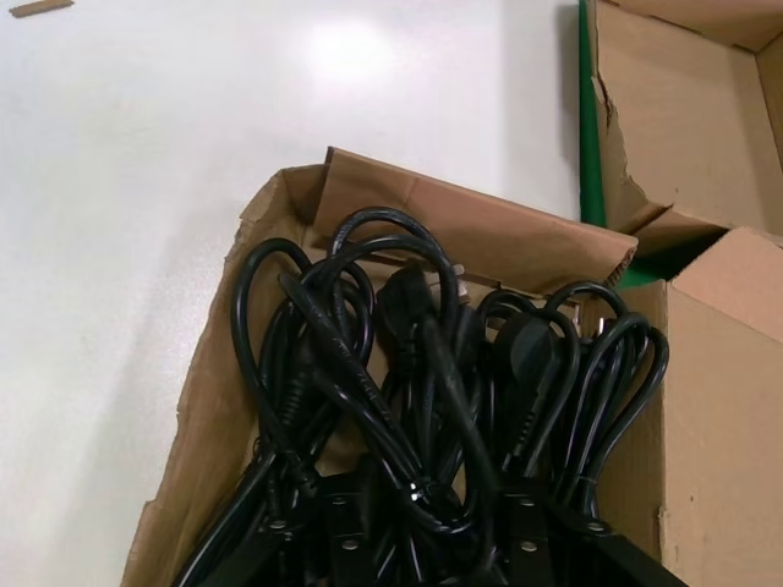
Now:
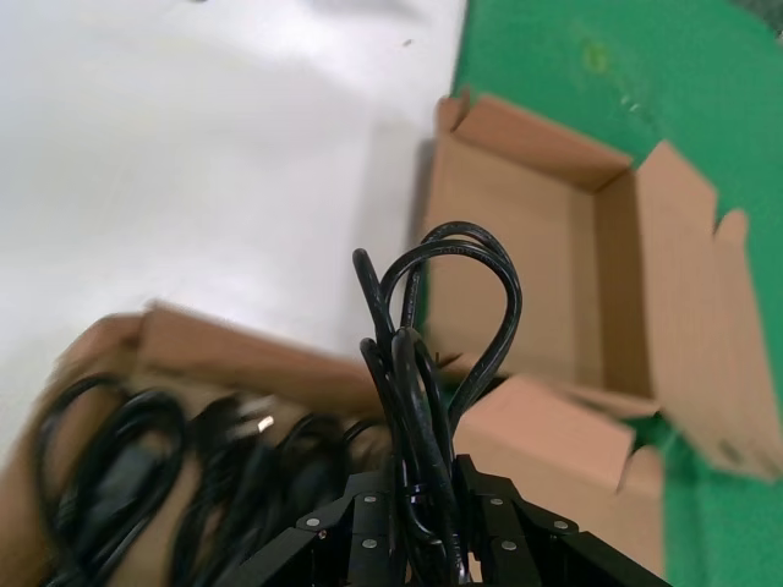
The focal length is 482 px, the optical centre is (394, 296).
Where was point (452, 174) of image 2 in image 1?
[599, 36]
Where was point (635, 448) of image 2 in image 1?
out of view
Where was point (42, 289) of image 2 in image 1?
[196, 165]
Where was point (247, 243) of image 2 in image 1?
[396, 115]
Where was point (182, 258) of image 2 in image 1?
[333, 131]
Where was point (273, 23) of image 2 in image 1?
out of view
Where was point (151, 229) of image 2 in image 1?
[295, 102]
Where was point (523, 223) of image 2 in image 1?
[683, 87]
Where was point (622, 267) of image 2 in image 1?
out of view
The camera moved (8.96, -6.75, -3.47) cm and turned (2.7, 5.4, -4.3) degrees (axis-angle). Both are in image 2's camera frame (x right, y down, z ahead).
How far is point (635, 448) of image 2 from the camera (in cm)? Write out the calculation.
Match in image 1: out of view, so can't triangulate
Estimated depth ≈ 40.7 cm
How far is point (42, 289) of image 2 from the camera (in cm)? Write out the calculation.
Match in image 1: (196, 165)
Lens distortion: small
Without the rotation = (196, 165) rotated by (-2.7, -5.4, 4.3) degrees = (154, 167)
Disparity in y = 167 − 289 = -122 px
Pixels from centre = 167 − 296 = -129 px
Depth = (focal length × move down − pixels from centre × move ahead) ÷ disparity = (482 × (-6.75) − (-129) × (-3.47)) ÷ (-122) = (-3253.5 − 447.63) ÷ (-122) = -3701.13 ÷ (-122) = 30.3 cm
